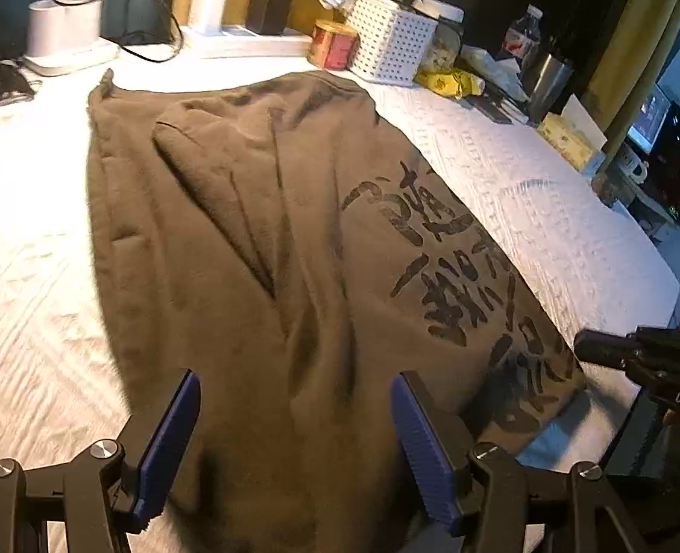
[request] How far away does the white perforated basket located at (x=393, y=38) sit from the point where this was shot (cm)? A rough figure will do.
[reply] approximately 41 cm
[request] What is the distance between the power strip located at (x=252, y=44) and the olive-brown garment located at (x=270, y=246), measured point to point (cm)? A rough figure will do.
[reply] approximately 35 cm
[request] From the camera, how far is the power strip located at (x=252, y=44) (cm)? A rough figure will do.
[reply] approximately 39 cm
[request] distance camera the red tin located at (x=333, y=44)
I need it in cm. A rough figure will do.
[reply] approximately 41 cm
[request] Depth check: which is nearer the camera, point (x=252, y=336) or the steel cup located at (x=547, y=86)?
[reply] point (x=252, y=336)
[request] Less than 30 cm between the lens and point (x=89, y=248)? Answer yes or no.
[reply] yes
